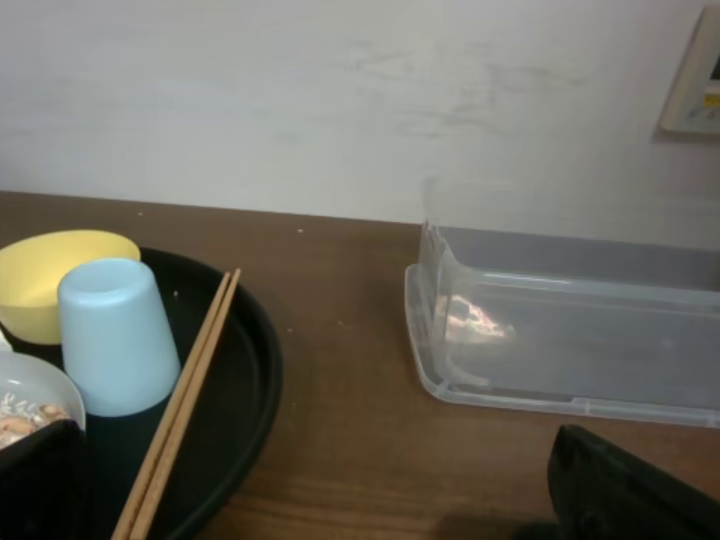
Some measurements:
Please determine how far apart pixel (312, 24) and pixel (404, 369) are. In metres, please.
0.375 m
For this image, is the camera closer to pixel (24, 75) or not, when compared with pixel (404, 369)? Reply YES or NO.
NO
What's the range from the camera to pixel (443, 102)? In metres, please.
0.555 m
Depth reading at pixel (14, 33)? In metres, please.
0.516 m
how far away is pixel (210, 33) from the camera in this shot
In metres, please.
0.519 m
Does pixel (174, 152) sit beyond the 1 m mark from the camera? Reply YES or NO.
NO
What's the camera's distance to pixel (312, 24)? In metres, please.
0.516 m
